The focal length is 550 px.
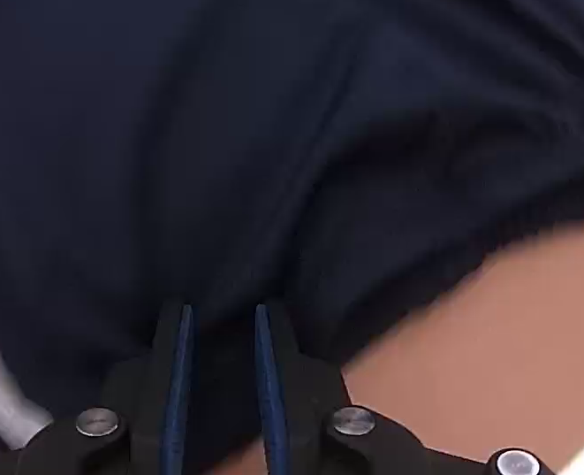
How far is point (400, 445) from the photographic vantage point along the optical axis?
2.91 inches

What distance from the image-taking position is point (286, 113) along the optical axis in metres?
0.132

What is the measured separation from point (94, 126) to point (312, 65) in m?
0.058

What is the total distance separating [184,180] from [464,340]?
0.257ft

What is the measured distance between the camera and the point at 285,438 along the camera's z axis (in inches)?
3.07

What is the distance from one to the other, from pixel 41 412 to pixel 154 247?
0.148 ft

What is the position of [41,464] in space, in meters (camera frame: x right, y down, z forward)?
(-0.033, 0.032, 0.064)

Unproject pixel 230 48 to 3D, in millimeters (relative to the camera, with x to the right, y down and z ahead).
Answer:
(-15, -48, 133)

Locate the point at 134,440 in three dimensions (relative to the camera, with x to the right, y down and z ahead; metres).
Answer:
(-0.022, 0.030, 0.074)

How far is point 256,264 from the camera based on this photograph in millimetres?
123

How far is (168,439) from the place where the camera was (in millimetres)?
76

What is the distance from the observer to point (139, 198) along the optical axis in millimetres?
120

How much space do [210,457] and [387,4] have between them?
5.12 inches

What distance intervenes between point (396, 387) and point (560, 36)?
0.125 m

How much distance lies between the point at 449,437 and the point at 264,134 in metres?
0.087

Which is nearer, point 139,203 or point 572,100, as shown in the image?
point 139,203

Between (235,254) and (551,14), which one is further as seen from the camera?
(551,14)

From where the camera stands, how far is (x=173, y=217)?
0.121 meters

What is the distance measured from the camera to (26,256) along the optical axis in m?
0.110

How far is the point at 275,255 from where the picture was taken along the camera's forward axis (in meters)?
0.124
